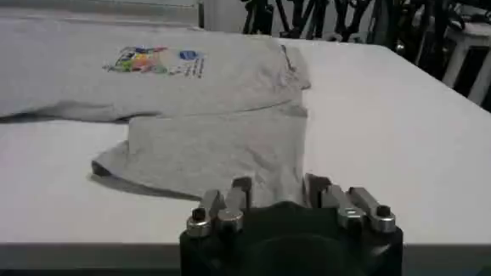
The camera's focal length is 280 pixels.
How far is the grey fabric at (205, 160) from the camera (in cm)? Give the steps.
Real size ≈ 17.2 cm
Opposite edges: (107, 169), (302, 152)
Size in the image = √((302 - 107)² + (169 - 152)²) = 196 px
Distance from the camera = focal length × real size / size in the image = 280 × 17.2 / 196 = 24.6 cm
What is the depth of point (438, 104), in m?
0.421
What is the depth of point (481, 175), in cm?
27.6
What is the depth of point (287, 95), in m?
0.396
